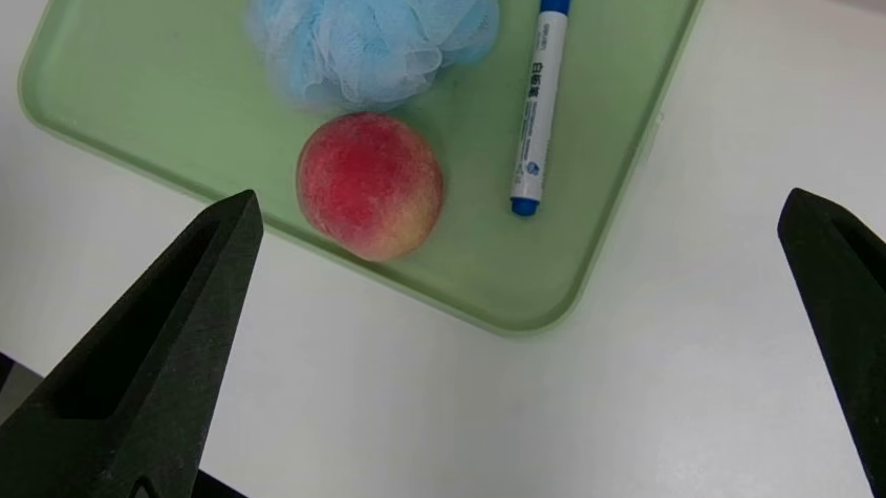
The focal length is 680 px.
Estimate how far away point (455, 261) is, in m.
0.370
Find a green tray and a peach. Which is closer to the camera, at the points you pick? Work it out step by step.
Green tray: pixel (144, 78), depth ≈ 42.6 cm
Peach: pixel (367, 170), depth ≈ 31.4 cm
Depths: 31.4 < 42.6
Answer: peach
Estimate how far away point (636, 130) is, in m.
0.357
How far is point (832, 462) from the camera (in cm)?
32.1
